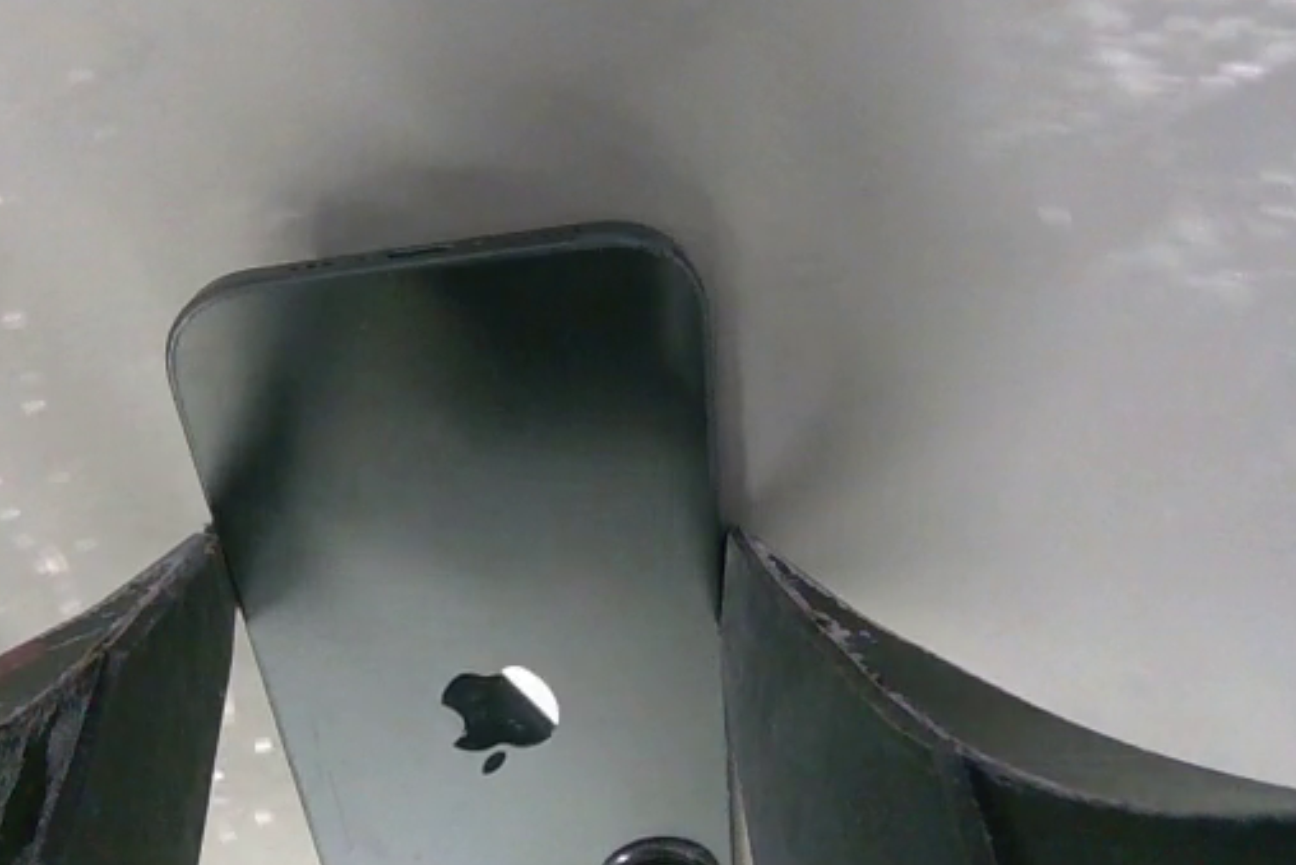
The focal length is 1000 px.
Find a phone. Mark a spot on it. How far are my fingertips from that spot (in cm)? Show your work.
Where the fingertips would meet: pixel (484, 555), depth ≈ 14.9 cm
Phone: pixel (450, 442), depth ≈ 13.3 cm
Forward = object depth − fingertip depth = 13.3 − 14.9 = -1.6 cm
Right of the fingertips ≈ -0.4 cm
Down from the fingertips ≈ -1.7 cm
Straight-line distance = √(forward² + right² + down²) = √((-1.6)² + (-0.4)² + (-1.7)²) = 2.4 cm
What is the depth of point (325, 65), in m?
0.132
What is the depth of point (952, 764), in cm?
7.4
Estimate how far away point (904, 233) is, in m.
0.121
